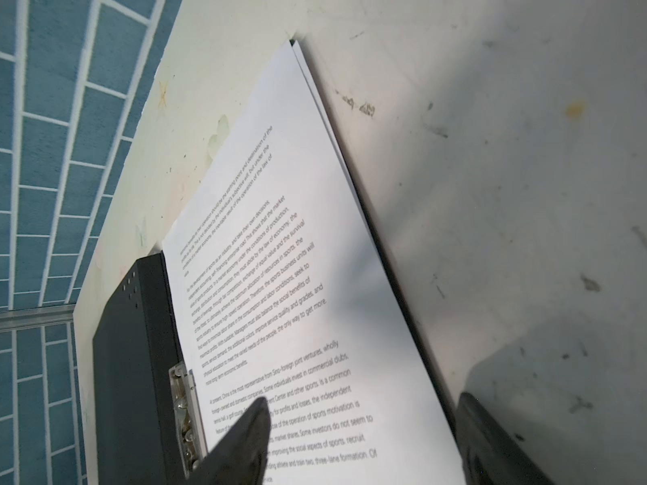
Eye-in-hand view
How far does the TCP still need to travel forward to reach the level of the paper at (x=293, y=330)?
Options: 50 mm | 28 mm | 90 mm | 163 mm
50 mm
Say whether the arm needs to shift left or right to align with the paper.
Options: right | left
left
